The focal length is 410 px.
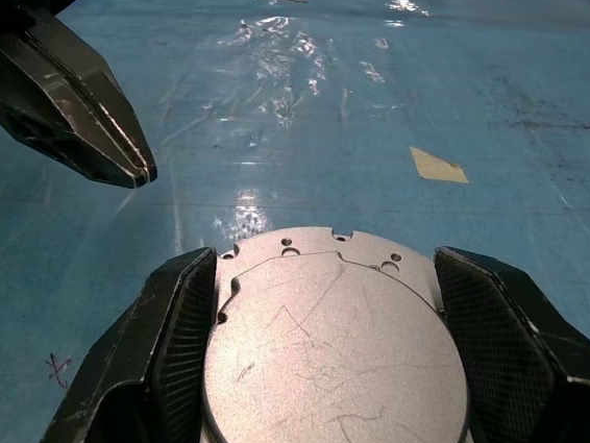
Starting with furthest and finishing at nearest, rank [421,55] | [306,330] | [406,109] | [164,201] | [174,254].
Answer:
[421,55] → [406,109] → [164,201] → [174,254] → [306,330]

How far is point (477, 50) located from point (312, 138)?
0.204 metres

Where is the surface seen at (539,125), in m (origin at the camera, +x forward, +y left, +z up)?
(0.259, -0.151, 0.059)

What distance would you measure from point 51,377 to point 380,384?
10.5 cm

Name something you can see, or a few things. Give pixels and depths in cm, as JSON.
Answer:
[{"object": "lid", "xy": [335, 367], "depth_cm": 8.1}]

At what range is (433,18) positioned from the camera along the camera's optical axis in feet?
1.307

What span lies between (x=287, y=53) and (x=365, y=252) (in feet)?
0.800

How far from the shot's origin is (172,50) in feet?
1.003

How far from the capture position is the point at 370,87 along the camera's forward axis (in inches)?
11.09

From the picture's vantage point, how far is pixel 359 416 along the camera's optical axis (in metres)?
0.074

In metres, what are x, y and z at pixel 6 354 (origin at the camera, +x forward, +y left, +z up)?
(0.129, 0.094, -0.044)

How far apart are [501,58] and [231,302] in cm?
33.5

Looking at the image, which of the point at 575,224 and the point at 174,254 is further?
the point at 575,224

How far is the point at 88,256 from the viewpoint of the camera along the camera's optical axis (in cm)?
16.0

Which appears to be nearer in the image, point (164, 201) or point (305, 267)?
point (305, 267)

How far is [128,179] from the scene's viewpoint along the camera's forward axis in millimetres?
102

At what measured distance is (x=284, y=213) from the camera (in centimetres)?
18.5

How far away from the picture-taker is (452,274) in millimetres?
94
